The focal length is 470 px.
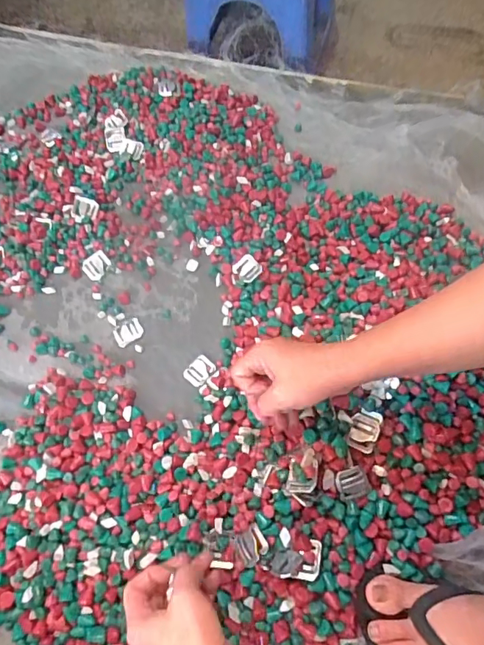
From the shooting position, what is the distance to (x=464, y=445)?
0.478m

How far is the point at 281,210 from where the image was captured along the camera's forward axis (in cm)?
65.8

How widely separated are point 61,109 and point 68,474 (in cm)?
58.1

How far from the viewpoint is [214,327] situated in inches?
23.77

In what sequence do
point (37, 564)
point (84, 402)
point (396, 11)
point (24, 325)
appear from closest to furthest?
point (37, 564) < point (84, 402) < point (24, 325) < point (396, 11)

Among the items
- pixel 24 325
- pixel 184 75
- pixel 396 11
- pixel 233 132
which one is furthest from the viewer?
pixel 396 11

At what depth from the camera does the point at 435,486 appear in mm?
469

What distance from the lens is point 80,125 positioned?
74.5 cm

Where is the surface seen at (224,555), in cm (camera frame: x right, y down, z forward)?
(-1.7, 22.8, 46.2)

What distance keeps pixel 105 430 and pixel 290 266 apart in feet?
0.987

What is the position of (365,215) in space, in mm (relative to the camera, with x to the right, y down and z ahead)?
(164, -143, 632)

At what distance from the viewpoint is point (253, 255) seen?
611 millimetres

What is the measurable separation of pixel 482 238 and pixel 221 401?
391 mm

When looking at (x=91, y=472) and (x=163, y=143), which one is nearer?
(x=91, y=472)

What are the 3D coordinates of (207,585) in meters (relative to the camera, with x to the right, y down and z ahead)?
(-0.030, 0.229, 0.411)

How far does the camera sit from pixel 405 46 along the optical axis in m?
0.993

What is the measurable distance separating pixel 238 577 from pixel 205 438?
5.71 inches

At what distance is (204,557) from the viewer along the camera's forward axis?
0.427 metres

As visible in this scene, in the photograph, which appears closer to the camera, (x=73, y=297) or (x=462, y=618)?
(x=462, y=618)

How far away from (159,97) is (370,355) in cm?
58.3

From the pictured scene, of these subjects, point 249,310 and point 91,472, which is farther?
point 249,310

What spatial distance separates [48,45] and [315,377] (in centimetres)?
77.0

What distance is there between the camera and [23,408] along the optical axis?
567mm
